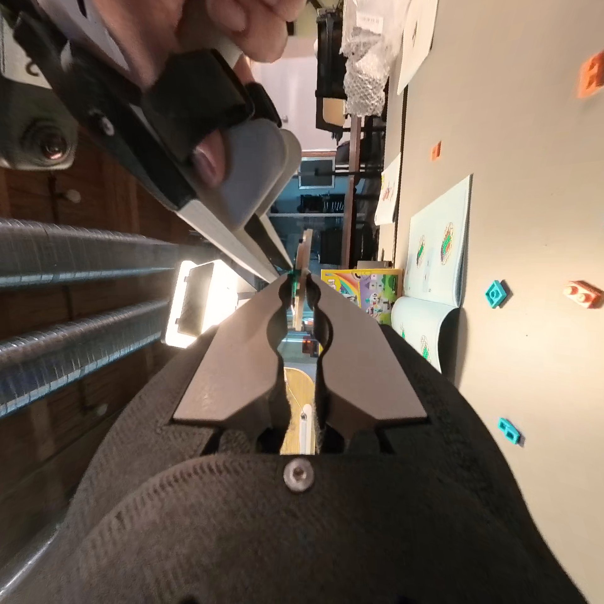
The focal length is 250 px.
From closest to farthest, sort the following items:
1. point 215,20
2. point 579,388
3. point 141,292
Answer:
point 215,20 → point 579,388 → point 141,292

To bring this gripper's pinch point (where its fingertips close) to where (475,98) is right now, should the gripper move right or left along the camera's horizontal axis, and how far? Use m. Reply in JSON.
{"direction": "right", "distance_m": 0.164}

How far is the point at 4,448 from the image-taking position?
201.7cm

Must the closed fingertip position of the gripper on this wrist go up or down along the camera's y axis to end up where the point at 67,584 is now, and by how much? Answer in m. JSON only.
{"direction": "down", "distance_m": 0.058}

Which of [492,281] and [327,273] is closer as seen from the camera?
[492,281]

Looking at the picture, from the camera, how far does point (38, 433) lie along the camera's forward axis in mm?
2144

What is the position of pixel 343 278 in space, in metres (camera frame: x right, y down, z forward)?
(0.075, -0.042, 0.457)

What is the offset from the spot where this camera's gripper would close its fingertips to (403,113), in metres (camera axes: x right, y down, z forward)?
(0.190, -0.341, 0.325)

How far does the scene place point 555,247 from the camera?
150mm

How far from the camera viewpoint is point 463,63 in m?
0.26

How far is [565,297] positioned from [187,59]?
217 millimetres

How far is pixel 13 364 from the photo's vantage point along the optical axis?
1.53 metres

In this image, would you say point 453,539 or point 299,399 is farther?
point 299,399

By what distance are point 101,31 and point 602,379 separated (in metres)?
0.26

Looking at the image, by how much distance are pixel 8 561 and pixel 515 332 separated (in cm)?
340.2

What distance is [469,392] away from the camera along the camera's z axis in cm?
23.3

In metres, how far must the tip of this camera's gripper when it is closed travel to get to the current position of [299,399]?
0.39

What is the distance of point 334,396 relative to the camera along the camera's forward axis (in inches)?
2.75

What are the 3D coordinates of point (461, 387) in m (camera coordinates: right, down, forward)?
(0.155, 0.082, 0.245)

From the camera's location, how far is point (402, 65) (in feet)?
1.58

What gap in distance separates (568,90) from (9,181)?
10.805ft

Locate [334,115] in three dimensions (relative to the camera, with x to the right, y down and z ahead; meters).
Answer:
(0.311, -1.763, 2.396)

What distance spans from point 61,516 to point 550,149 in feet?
11.69

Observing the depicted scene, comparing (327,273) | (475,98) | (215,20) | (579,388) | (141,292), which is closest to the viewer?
(215,20)

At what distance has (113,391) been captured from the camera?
10.051ft

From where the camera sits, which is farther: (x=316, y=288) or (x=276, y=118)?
(x=276, y=118)
